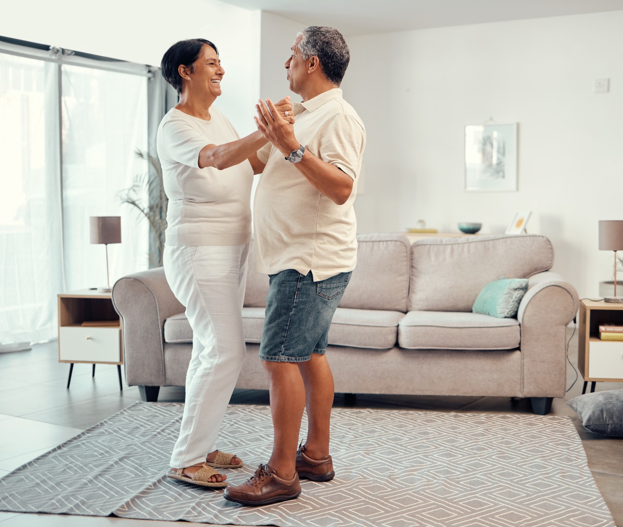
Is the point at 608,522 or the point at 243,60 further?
the point at 243,60

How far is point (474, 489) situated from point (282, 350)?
0.85 metres

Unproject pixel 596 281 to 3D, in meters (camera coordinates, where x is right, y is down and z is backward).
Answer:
(2.60, 0.17, -5.82)

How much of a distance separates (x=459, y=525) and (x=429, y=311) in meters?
1.75

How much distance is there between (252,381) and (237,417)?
9.7 inches

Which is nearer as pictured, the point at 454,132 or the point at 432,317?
the point at 432,317

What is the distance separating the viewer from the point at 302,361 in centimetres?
204

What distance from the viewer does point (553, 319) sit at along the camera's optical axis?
3.02 m

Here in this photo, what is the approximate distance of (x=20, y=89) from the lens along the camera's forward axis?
4793 millimetres

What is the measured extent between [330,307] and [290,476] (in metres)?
0.57

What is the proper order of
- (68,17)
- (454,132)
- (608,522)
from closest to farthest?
(608,522)
(68,17)
(454,132)

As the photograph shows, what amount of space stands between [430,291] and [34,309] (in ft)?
10.3

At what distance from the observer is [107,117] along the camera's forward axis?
18.4ft

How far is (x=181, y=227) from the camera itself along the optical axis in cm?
213

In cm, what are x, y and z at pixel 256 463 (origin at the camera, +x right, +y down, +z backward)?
(-21, 76, -242)

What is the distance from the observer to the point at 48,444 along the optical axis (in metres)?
2.69

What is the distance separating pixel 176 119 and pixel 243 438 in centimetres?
138

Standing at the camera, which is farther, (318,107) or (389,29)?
(389,29)

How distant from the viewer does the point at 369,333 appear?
3.14 meters

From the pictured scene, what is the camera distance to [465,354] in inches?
122

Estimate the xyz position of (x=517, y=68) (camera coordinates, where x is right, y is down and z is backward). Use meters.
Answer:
(1.94, -1.84, -6.01)

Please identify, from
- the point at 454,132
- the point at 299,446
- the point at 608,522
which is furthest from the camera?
the point at 454,132

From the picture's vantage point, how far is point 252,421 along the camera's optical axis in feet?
9.67
